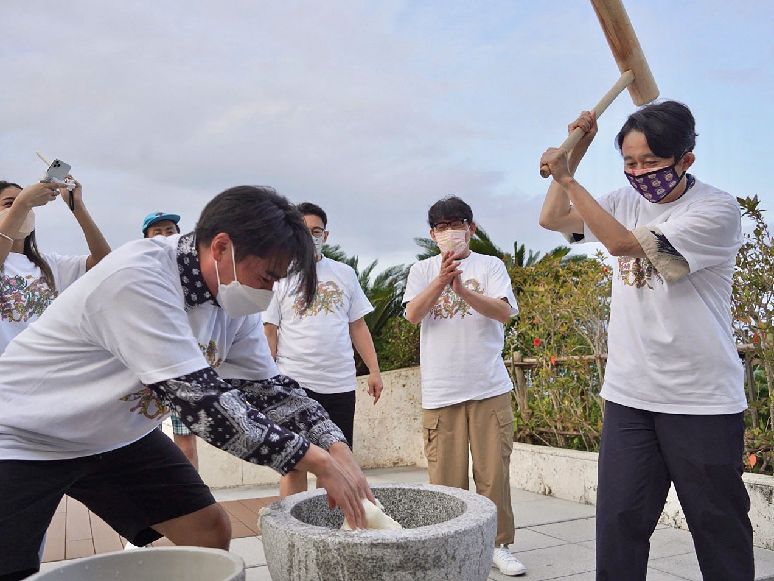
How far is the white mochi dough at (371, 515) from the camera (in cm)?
196.9
